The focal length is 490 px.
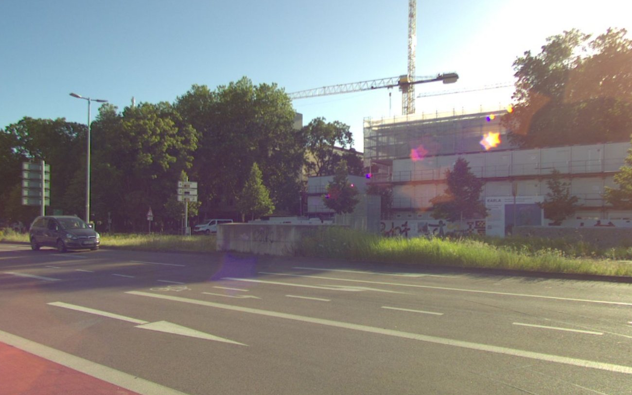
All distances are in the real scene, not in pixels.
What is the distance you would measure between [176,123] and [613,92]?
170ft

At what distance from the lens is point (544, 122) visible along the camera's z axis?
57.5 metres

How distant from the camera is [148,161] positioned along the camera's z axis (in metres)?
58.4

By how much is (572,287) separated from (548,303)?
1.97 metres

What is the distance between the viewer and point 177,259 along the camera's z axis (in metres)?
17.3

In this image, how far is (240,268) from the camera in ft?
46.5

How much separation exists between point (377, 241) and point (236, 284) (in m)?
5.79

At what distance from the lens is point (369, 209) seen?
45.6 metres

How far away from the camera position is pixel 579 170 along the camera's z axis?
45.2 meters

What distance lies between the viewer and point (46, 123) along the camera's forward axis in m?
72.0

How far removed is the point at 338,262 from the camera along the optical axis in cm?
1499

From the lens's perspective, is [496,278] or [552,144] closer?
[496,278]

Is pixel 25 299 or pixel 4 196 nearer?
pixel 25 299

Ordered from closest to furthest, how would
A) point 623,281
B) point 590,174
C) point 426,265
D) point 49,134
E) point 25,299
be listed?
point 25,299 → point 623,281 → point 426,265 → point 590,174 → point 49,134

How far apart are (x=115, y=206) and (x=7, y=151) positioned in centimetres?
2651

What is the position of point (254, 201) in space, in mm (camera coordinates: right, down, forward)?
(-5201, 380, 40418)

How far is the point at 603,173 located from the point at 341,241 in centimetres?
3719

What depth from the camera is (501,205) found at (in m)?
47.0

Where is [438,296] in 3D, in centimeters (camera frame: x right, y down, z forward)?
(219, 176, 896)

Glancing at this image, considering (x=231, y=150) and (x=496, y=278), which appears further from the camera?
(x=231, y=150)

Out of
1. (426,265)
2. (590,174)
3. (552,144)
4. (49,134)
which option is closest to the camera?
(426,265)

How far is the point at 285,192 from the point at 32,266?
61924mm

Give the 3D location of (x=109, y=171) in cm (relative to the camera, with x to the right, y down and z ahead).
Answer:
(-2488, -310, 5657)
